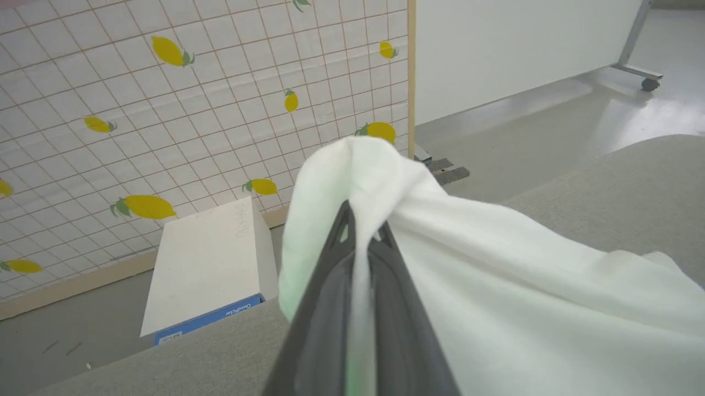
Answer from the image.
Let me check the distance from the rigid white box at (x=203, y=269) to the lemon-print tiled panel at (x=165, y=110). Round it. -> Roughly 13 inches.
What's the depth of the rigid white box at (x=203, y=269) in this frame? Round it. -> Estimated at 22 inches.
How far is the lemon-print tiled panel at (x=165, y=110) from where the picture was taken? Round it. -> Its depth is about 20 inches.
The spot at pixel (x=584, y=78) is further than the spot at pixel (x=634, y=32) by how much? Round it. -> 8 inches behind.
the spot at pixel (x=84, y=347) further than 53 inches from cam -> no
